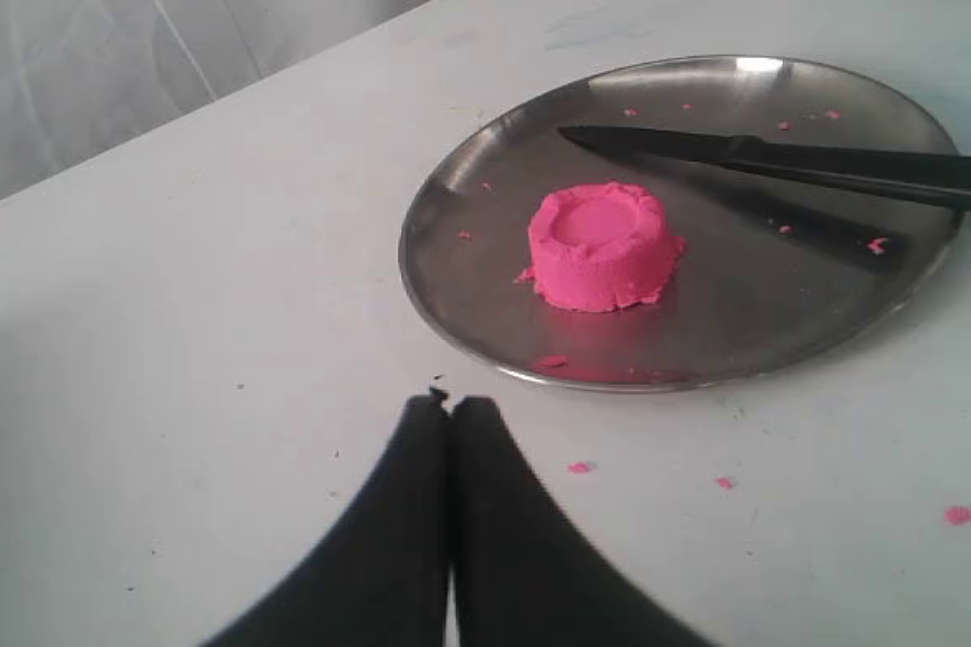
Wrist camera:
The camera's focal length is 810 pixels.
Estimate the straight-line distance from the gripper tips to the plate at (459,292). 10.8 inches
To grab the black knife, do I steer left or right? right
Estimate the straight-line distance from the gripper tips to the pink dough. 9.5 inches
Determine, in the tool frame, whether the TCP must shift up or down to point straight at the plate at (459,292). down
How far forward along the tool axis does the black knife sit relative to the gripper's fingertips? 10.1 inches
